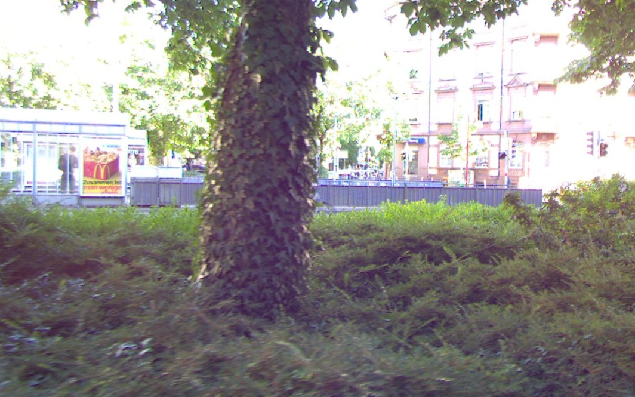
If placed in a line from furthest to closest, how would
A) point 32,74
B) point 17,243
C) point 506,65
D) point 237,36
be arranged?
point 506,65
point 32,74
point 17,243
point 237,36

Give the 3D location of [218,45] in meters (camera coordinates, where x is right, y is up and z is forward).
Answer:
(-0.70, 1.03, 4.17)

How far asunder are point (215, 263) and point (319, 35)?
2.01 meters

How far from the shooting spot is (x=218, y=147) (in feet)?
12.8

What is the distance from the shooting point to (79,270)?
5168 mm

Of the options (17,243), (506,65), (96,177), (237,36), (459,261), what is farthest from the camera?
(506,65)

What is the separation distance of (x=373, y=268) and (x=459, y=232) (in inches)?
62.5

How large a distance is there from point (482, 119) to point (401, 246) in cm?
4490

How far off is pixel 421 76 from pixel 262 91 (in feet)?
162

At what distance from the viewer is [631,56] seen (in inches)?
505

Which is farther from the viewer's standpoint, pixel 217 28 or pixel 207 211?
pixel 217 28

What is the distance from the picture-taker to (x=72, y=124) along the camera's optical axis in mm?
18840

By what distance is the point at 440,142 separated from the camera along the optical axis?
50993 mm

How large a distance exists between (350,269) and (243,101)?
6.11 feet

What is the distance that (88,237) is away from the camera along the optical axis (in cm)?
537

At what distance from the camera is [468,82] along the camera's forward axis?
48.6m

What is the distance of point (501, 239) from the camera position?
20.5ft

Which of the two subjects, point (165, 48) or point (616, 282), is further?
point (165, 48)

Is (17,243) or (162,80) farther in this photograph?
(162,80)

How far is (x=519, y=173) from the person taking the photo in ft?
138

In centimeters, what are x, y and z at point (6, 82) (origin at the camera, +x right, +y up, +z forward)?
(-2008, 722, 3933)

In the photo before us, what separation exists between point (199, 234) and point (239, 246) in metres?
0.27

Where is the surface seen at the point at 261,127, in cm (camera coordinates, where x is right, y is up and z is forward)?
(-37, 45, 390)
